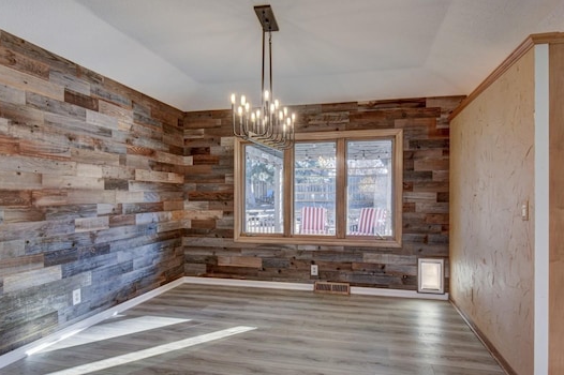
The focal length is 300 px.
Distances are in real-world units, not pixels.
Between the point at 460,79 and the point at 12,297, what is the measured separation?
479 centimetres

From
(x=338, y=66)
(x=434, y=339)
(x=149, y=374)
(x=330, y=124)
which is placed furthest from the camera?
(x=330, y=124)

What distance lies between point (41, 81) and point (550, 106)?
3844 millimetres

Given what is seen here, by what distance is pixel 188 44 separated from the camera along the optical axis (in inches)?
119

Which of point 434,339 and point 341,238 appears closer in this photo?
point 434,339

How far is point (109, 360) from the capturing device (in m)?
2.42

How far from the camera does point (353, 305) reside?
11.9 feet

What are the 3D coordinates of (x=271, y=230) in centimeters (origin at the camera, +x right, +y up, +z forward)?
(-15, -65, 452)

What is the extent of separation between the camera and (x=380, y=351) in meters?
2.56

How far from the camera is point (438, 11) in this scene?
7.97ft

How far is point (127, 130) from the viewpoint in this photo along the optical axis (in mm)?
3588

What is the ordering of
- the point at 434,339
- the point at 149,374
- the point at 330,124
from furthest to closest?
the point at 330,124 → the point at 434,339 → the point at 149,374

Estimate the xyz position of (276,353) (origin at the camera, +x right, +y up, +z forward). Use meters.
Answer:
(-0.05, -1.39, 2.54)

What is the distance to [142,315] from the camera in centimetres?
334

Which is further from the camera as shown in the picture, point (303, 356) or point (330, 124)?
point (330, 124)

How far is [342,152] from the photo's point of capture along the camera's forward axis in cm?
426

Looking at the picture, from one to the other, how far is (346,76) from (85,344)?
3.86 metres

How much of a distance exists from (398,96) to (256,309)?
319 cm

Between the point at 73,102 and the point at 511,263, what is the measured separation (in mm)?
4002

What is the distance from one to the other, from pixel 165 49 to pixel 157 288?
2948 mm

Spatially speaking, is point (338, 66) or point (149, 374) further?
point (338, 66)

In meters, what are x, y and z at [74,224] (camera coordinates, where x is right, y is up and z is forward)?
(-1.99, -0.36, 2.92)

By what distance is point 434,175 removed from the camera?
155 inches
